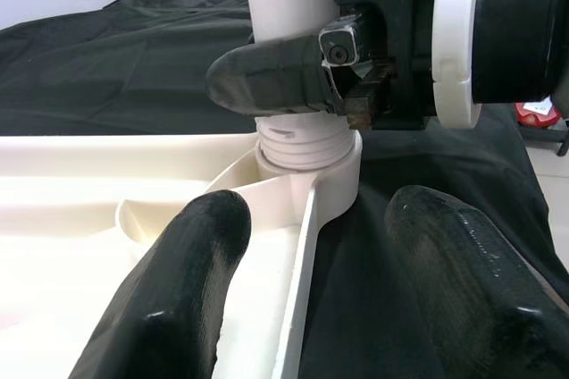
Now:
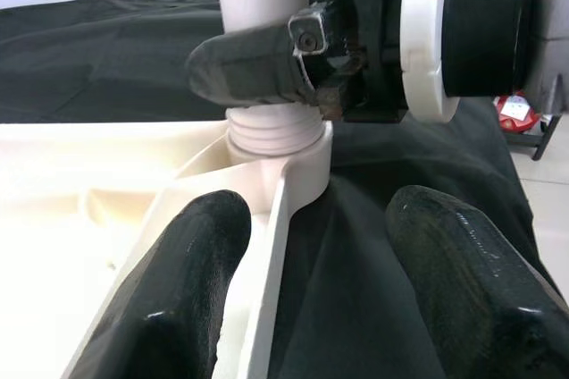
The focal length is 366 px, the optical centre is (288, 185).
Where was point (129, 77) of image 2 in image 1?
[157, 87]
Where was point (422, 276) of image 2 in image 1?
on the gripper
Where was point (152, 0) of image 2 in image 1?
[173, 6]
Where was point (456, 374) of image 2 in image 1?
on the gripper
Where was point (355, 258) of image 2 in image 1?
[384, 269]
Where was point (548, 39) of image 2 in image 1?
out of view
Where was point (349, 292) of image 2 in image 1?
[379, 303]
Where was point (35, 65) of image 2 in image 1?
[69, 77]
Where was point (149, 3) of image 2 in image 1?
[172, 9]
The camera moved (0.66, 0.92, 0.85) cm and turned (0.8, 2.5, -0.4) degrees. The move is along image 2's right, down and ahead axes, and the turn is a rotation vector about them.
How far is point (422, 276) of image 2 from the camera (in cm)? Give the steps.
Same point in image 1: it moves with the camera, so can't triangulate
Estimated depth ≈ 7.6 cm
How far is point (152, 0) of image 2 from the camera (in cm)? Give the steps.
Same point in image 1: (173, 6)
Lens distortion: small
With the camera's turn undone = (173, 6) rotated by (-0.8, -2.5, 0.4) degrees = (157, 9)
Disparity in y = 9 - 0 = 9 px, too small to triangulate
Estimated depth ≈ 51.2 cm
